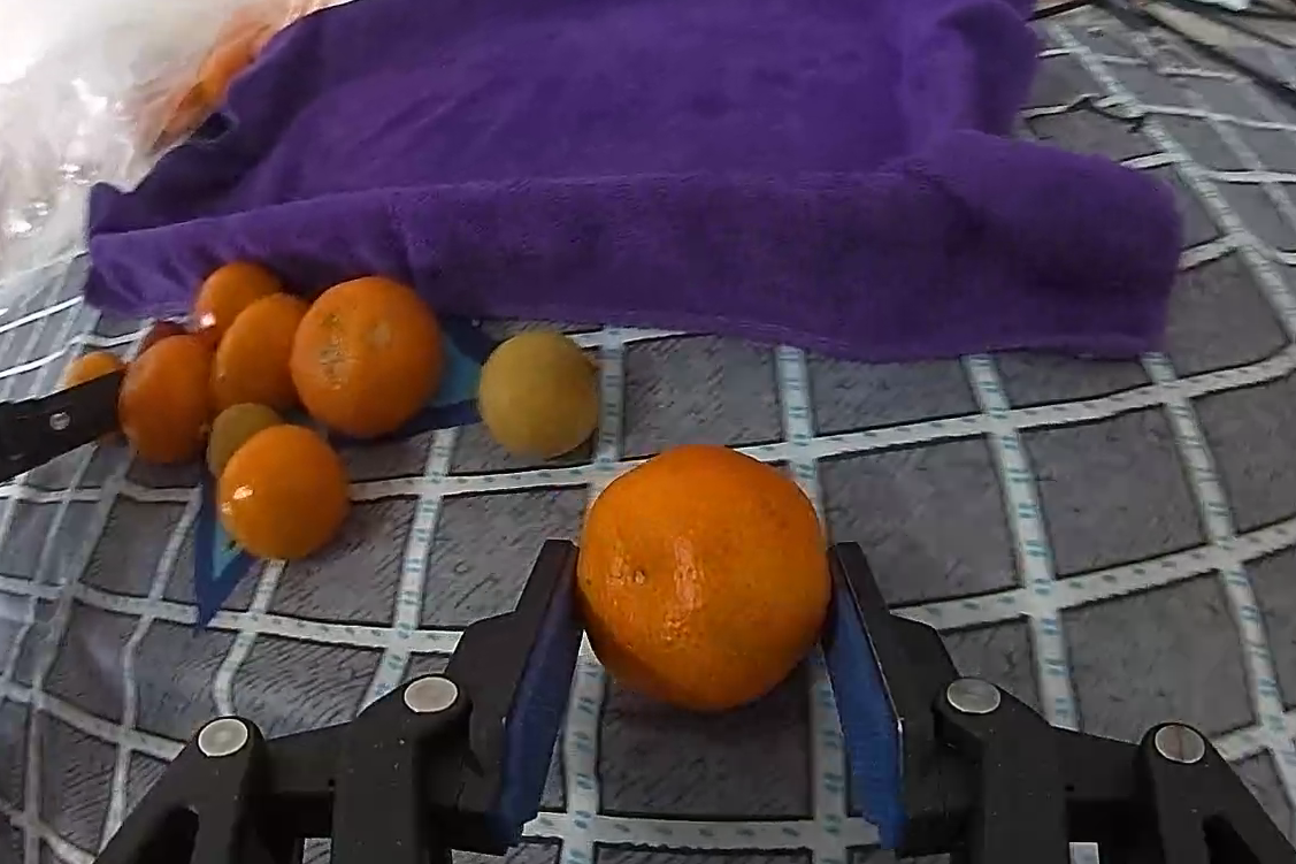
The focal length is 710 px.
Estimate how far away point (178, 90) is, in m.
0.319
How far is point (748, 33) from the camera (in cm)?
26.3
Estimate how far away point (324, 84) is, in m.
0.316
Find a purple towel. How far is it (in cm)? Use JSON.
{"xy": [703, 129], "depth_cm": 22.0}
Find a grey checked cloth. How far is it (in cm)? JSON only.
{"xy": [1227, 529], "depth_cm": 11.2}
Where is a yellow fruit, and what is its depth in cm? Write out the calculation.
Position in the image: (537, 389)
Endpoints: (538, 331), (538, 456)
Size in the image = 456 - 331 = 125 px
Physical size: about 2.7 cm
Depth = focal length * physical size / size in the image = 710 * 2.7 / 125 = 15.3 cm
